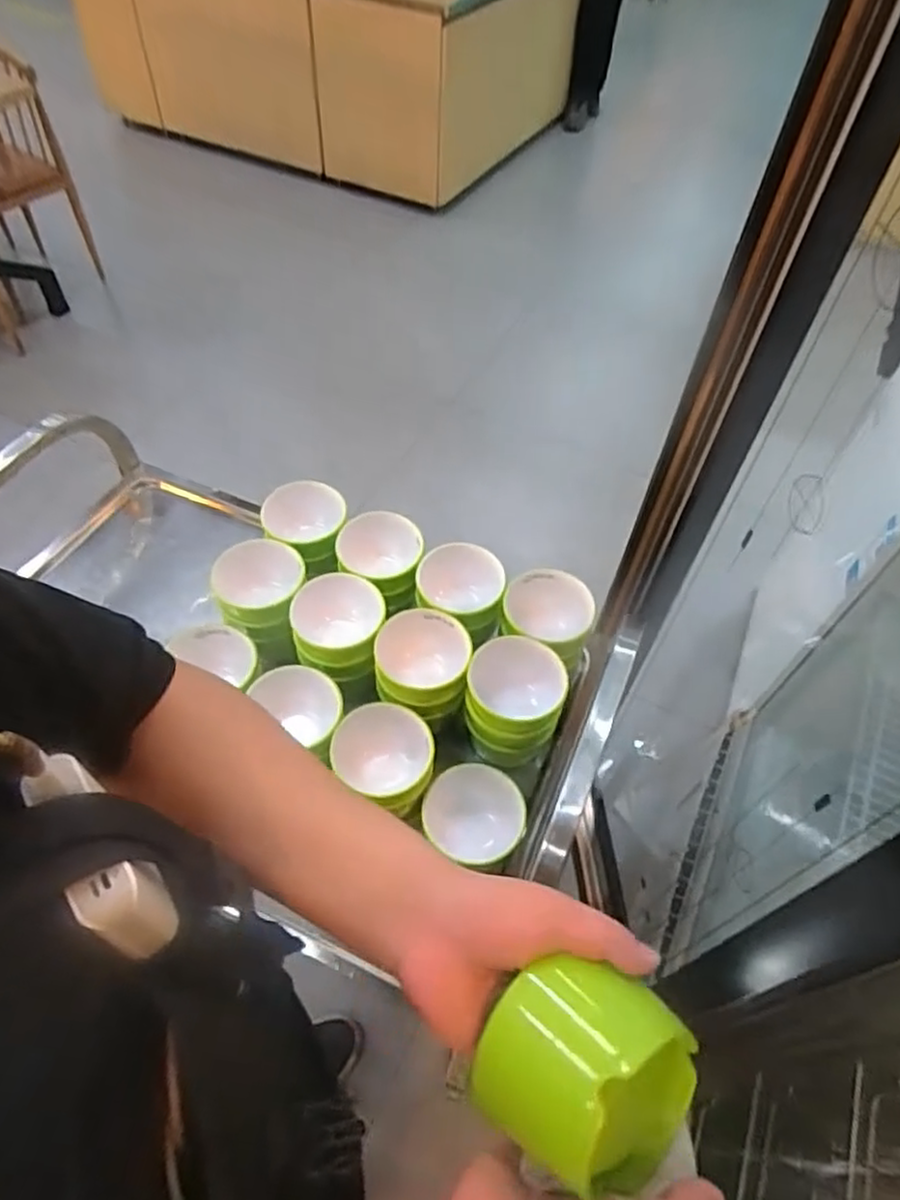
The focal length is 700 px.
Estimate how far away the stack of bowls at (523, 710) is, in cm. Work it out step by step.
Edges: (511, 635), (511, 769)
True size ≈ 16.0 cm
Apparent size = 769 - 635 = 134 px
Distance from the camera = focal length * true size / apparent size = 700 * 16.0 / 134 = 83.6 cm
